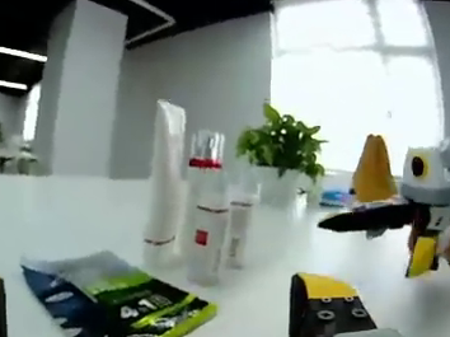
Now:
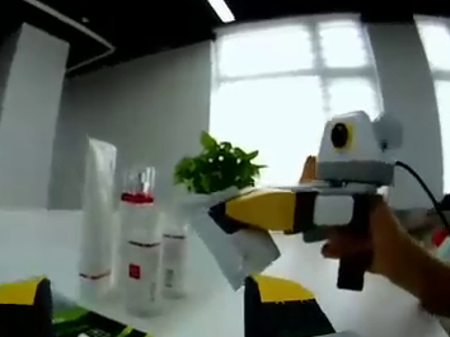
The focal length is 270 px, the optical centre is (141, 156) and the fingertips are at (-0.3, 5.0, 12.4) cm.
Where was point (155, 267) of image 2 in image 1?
[223, 234]
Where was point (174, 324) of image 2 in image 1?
[237, 294]
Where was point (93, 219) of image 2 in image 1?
[161, 183]
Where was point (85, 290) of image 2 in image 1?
[149, 256]
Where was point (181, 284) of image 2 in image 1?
[245, 254]
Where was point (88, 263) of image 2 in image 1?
[154, 229]
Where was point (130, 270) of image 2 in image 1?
[197, 236]
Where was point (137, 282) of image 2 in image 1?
[204, 249]
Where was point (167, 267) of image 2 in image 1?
[232, 236]
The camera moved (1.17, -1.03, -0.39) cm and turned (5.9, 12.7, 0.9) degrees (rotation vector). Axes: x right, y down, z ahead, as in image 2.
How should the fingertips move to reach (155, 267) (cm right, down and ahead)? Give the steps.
Same point in image 1: (223, 234)
Lens distortion: small
Corrected for the turn = (223, 234) rotated by (-5.9, -12.7, -0.9) degrees = (164, 260)
Parallax in x = 164 - 155 = 9 px, too small to triangulate
Estimated depth ≈ 26.5 cm
Right of the camera ≈ 1.4 cm
Down from the camera ≈ 11.5 cm
Offset = (right, down, depth) - fingertips = (1.4, 11.5, 26.5) - (-0.3, 5.0, 12.4) = (1.7, 6.5, 14.1) cm
Between the fingers? no
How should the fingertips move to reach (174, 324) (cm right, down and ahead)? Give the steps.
Same point in image 1: (237, 294)
Lens distortion: too large to triangulate
Estimated depth ≈ 23.7 cm
Right of the camera ≈ 3.4 cm
Down from the camera ≈ 17.2 cm
Offset = (right, down, depth) - fingertips = (3.4, 17.2, 23.7) - (-0.3, 5.0, 12.4) = (3.7, 12.2, 11.3) cm
Between the fingers? no
